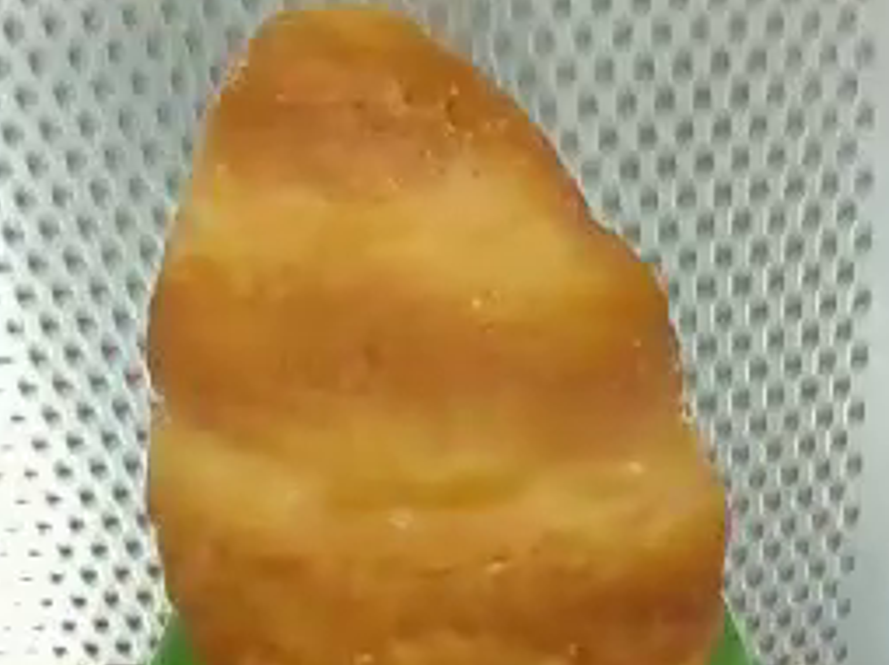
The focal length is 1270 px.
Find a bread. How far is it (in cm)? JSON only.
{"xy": [439, 505], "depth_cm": 9.5}
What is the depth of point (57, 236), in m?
0.258
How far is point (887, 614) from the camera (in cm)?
30.2
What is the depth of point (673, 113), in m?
0.258
